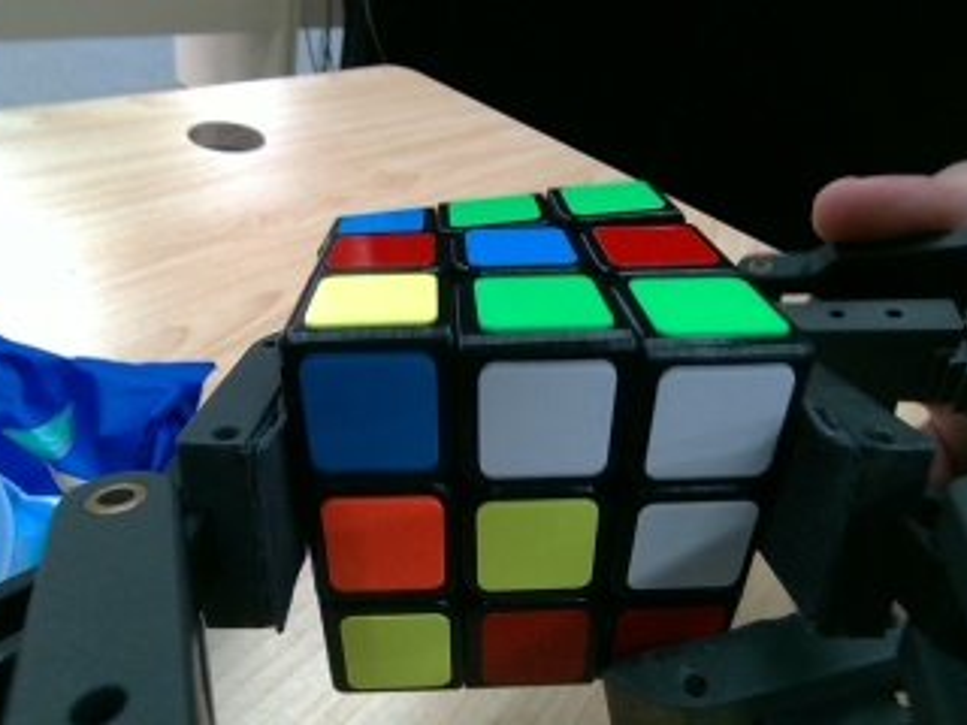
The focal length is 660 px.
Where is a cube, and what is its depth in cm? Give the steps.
Pixel: (542, 454)
Edge pixels: (295, 465), (790, 410)
Apparent size = sqrt((790 - 295)**2 + (465 - 410)**2) = 498 px
Real size ~ 5.8 cm
Distance from the camera = focal length * real size / apparent size = 660 * 5.8 / 498 = 7.7 cm
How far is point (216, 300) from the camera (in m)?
0.301
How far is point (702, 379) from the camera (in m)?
0.073
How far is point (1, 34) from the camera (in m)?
1.318
